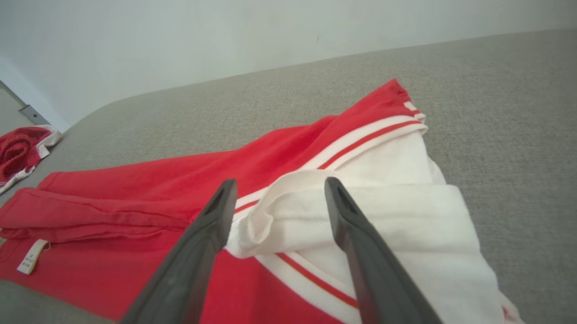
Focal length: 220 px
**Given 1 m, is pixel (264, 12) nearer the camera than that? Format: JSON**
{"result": true}

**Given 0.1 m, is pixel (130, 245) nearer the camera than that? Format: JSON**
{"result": false}

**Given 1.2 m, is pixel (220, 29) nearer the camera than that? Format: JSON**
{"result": true}

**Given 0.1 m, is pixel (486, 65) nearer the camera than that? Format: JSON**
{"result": false}

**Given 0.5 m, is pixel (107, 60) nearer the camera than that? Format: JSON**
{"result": false}

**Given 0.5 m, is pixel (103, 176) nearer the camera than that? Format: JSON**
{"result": true}

